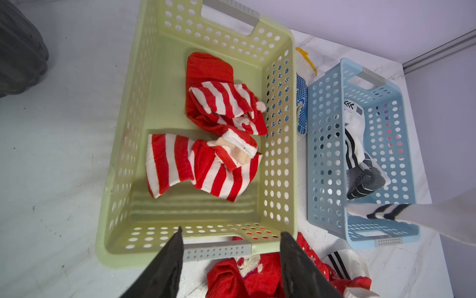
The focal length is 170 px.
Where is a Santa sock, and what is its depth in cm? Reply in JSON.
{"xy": [181, 159], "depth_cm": 20.4}
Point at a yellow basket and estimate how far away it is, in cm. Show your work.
Location: (139, 220)
Edge pixels: (115, 134), (296, 134)
Size in the image = 296 - 115 = 181 px
True size ≈ 21.1 cm
Distance = focal length * true size / size in the image = 170 * 21.1 / 181 = 19.8 cm
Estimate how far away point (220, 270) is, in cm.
23.8
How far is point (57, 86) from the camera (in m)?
0.206
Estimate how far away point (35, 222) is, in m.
0.182
